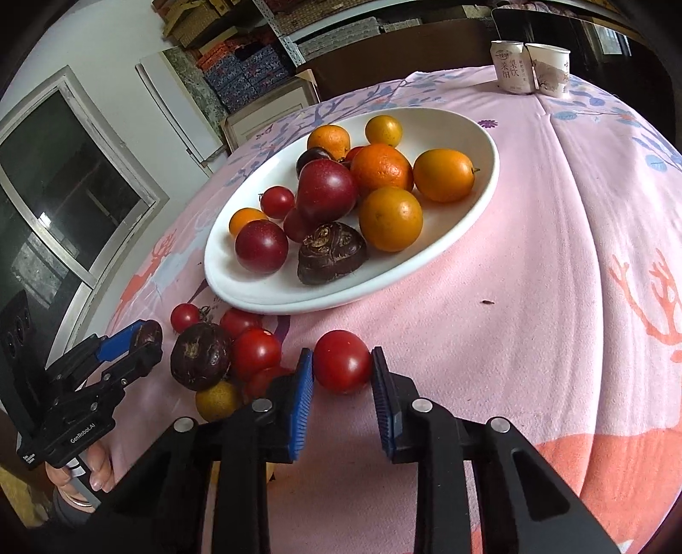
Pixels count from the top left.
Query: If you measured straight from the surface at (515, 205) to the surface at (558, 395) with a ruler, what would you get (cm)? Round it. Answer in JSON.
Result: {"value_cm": 12}
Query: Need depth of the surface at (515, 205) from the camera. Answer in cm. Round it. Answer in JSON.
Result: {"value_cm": 14}
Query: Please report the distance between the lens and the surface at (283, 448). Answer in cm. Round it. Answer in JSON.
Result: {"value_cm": 6}
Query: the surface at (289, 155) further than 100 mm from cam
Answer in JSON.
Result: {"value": true}
